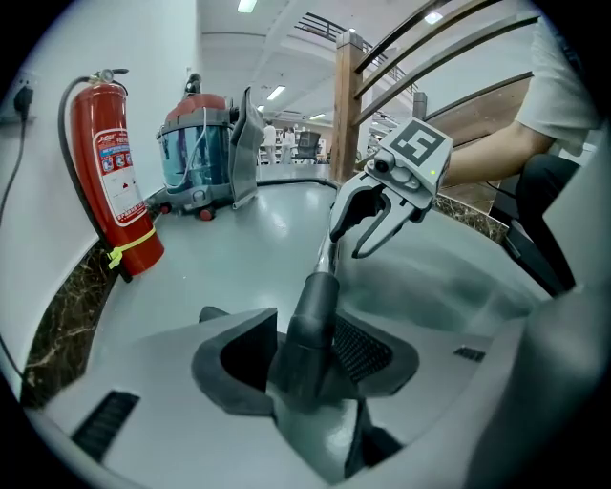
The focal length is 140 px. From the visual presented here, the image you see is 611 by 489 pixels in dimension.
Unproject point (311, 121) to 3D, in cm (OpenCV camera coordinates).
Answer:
(25.0, -469.8, 469.9)

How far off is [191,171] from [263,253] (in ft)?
1.378

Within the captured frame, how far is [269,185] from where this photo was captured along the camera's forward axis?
91.2 centimetres

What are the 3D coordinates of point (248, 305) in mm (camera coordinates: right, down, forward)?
(-87, 98, 203)

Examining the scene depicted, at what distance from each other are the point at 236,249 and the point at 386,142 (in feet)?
1.146

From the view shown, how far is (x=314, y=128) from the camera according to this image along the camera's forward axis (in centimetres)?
485.8

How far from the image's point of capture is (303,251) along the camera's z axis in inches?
12.79

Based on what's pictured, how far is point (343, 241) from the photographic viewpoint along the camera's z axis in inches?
14.46

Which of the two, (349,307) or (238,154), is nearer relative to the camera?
(349,307)

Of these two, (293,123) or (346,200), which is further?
(293,123)

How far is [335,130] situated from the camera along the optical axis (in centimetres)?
99.5

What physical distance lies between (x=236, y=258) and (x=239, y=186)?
0.296 metres

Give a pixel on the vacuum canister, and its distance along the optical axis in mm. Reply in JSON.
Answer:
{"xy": [200, 153], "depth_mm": 388}

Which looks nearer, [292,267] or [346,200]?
[346,200]

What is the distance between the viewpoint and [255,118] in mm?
415

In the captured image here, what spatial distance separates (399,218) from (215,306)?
0.959ft

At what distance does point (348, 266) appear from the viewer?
28.4 centimetres

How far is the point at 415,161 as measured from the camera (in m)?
0.132
